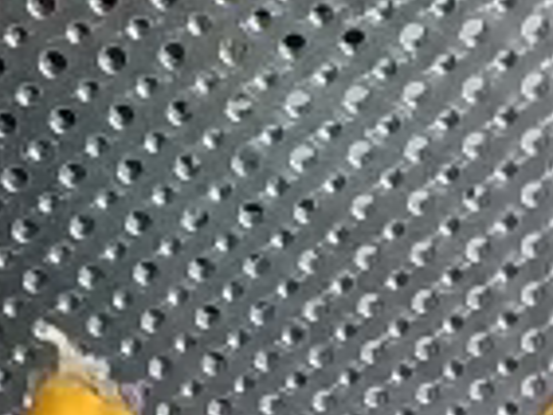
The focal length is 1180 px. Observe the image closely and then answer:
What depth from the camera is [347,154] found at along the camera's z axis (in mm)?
408

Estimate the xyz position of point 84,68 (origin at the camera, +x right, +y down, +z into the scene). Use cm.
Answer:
(-6.4, -4.6, 39.7)

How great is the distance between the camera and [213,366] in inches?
17.49

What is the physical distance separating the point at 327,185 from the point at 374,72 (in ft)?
0.144

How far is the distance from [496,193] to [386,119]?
0.048 metres

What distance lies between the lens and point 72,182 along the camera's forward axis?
0.414 meters

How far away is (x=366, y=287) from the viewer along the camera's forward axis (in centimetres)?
42.8

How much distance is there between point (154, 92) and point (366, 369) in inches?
5.21

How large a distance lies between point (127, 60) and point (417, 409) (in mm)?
172

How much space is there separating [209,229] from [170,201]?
0.017m

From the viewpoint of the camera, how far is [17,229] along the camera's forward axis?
0.422 meters

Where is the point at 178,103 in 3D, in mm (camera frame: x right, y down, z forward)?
(-33, -35, 404)

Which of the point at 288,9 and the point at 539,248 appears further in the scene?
the point at 539,248

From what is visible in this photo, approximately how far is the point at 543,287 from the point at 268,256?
0.331ft

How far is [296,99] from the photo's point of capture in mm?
400

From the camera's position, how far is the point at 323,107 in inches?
15.78

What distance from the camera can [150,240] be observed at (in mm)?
423

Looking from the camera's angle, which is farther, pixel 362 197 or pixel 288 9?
pixel 362 197

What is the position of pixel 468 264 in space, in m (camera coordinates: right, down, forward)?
(0.070, 0.021, 0.424)

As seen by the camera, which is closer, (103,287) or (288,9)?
(288,9)

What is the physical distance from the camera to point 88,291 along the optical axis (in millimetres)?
431
